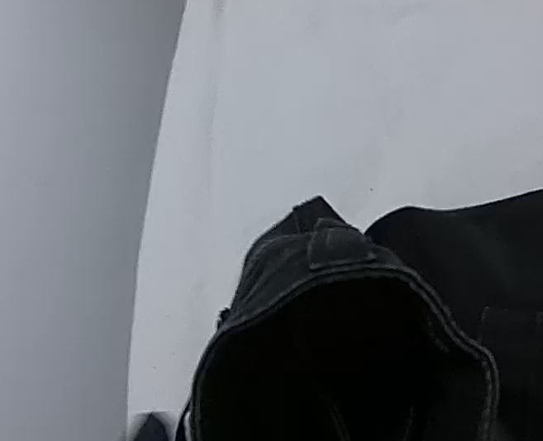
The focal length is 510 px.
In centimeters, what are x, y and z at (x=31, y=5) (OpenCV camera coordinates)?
(-77.9, -71.3, 142.3)

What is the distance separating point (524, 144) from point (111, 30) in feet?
5.566

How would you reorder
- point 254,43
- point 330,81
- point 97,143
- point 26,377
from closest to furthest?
point 330,81 < point 254,43 < point 26,377 < point 97,143

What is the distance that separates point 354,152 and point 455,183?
80 millimetres

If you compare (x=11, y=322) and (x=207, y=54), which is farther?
(x=11, y=322)

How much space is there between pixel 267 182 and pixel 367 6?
161 mm

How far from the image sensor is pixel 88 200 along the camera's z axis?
1.358 meters

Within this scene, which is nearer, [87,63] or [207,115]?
[207,115]

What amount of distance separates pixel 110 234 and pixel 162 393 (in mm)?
1084

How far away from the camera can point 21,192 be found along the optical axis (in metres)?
1.218

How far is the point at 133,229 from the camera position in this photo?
4.711 feet

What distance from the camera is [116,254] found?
136.9 cm

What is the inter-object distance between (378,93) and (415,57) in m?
0.035

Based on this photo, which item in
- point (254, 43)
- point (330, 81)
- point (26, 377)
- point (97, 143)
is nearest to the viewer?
point (330, 81)

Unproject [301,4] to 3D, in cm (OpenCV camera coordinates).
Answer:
(2.4, -20.2, 44.6)

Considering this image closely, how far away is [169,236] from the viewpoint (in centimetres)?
43.7

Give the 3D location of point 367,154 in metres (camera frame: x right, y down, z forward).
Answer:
(0.058, -0.041, 0.306)

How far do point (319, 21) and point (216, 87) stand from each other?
12.7 centimetres

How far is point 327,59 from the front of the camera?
0.378 m

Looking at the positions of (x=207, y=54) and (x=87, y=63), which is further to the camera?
(x=87, y=63)

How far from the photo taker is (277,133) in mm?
383

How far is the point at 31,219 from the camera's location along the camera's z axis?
121.3 cm

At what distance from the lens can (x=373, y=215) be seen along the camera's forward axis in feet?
0.923
